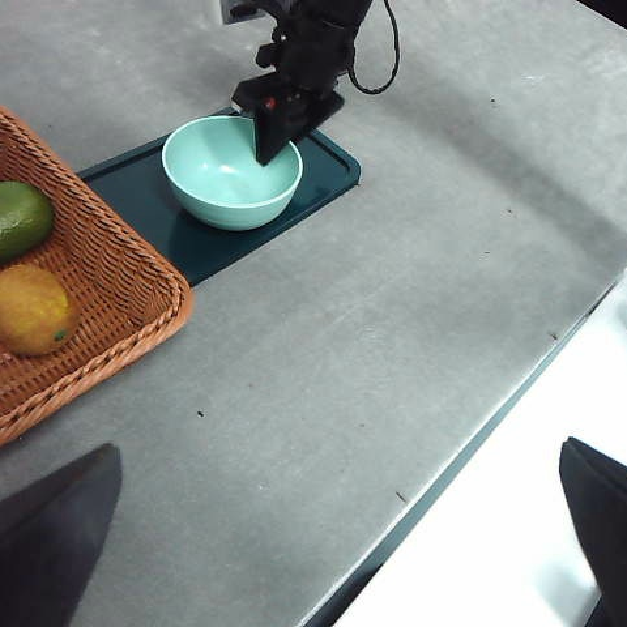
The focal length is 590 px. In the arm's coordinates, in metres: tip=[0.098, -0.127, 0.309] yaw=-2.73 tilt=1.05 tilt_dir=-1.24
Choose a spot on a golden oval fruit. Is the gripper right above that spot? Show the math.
Golden oval fruit: pixel (30, 308)
Where the gripper would land: below the image
Offset right in the image ≈ -0.183 m
Offset up in the image ≈ 0.201 m
Image right, in the arm's axes = (cos(yaw), sin(yaw)) = (cos(-2.73), sin(-2.73)) = (-0.916, -0.400)
Image up, in the arm's axes = (-sin(yaw), cos(yaw)) = (0.400, -0.916)
Move = offset right × image right + offset up × image up = -0.183 × (-0.916, -0.400) + 0.201 × (0.400, -0.916) = (0.248, -0.111) m
Goal = tip + move = (0.098, -0.127) + (0.248, -0.111) = (0.346, -0.238) m
Distance to move = √(0.248² + (-0.111)²) = 0.272 m
Lined up (within 0.02 m)? 0.272 ≥ 0.02, so no
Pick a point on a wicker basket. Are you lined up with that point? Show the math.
Wicker basket: pixel (110, 263)
Where the gripper would land: below the image
Offset right in the image ≈ -0.149 m
Offset up in the image ≈ 0.264 m
Image right, in the arm's axes = (cos(yaw), sin(yaw)) = (cos(-2.73), sin(-2.73)) = (-0.916, -0.400)
Image up, in the arm's axes = (-sin(yaw), cos(yaw)) = (0.400, -0.916)
Move = offset right × image right + offset up × image up = -0.149 × (-0.916, -0.400) + 0.264 × (0.400, -0.916) = (0.242, -0.182) m
Goal = tip + move = (0.098, -0.127) + (0.242, -0.182) = (0.340, -0.309) m
Distance to move = √(0.242² + (-0.182)²) = 0.303 m
Lined up (within 0.02 m)? 0.303 ≥ 0.02, so no
